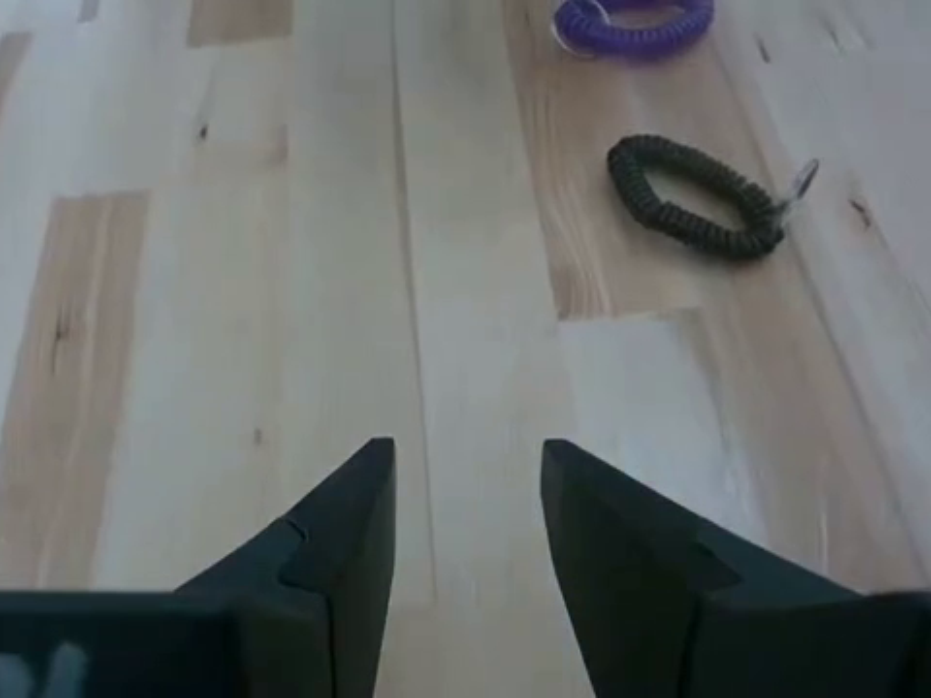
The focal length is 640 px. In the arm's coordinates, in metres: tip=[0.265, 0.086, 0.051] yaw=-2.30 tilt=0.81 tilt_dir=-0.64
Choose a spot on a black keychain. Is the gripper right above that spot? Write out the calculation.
Black keychain: at (695, 194)
Where the gripper would land: (475, 531)
Offset right in the image: about 0.076 m
Offset up in the image: about 0.108 m
Image right, in the arm's axes = (cos(yaw), sin(yaw)) = (cos(-2.30), sin(-2.30)) = (-0.666, -0.746)
Image up, in the arm's axes = (-sin(yaw), cos(yaw)) = (0.746, -0.666)
Move = offset right * image right + offset up * image up = 0.076 * (-0.666, -0.746) + 0.108 * (0.746, -0.666) = (0.030, -0.129) m
Goal = tip + move = (0.265, 0.086) + (0.030, -0.129) = (0.295, -0.043) m
Length of the move = sqrt(0.030^2 + (-0.129)^2) = 0.132 m
Lined up (within 0.02 m)? 0.132 >= 0.02, so no
